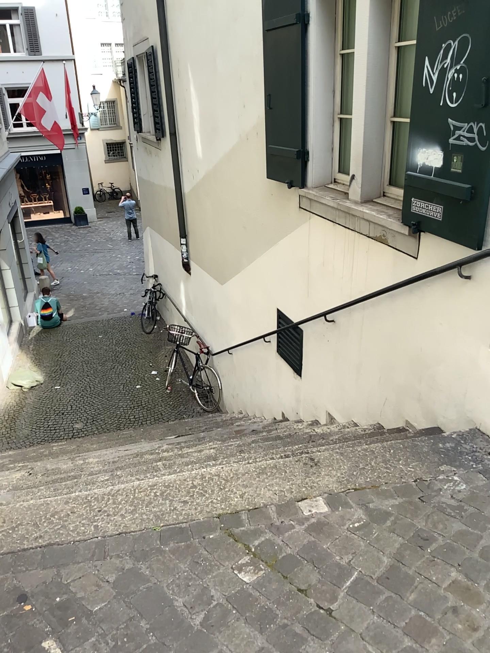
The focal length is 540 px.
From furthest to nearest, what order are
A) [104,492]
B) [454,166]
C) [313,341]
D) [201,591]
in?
[313,341] → [454,166] → [104,492] → [201,591]

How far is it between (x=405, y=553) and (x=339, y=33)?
3.38m

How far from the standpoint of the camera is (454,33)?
7.72ft

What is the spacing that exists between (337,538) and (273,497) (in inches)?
13.1

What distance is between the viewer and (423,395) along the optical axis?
3.04m

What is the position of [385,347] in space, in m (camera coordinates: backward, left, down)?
(-3.42, -0.89, 0.17)

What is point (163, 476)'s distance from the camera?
2.47 m

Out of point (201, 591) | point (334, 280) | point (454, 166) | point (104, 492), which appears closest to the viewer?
point (201, 591)

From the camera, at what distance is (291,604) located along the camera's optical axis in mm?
1709

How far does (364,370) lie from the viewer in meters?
3.73

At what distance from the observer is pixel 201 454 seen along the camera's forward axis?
325 cm

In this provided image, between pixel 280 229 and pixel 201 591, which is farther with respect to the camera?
pixel 280 229

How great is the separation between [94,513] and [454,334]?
1885 mm

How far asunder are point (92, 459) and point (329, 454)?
2.10 m

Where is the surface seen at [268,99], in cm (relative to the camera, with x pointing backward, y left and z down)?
(-408, -18, -165)

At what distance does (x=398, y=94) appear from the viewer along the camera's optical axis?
316cm

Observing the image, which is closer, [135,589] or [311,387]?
[135,589]

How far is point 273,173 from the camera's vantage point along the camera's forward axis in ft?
14.0

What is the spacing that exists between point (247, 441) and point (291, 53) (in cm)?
272

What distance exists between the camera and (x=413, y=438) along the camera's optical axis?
8.58ft

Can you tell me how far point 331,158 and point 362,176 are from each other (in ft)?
2.02

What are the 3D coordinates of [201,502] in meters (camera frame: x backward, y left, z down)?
(-2.20, 0.17, 0.74)

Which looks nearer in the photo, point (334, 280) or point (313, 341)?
point (334, 280)
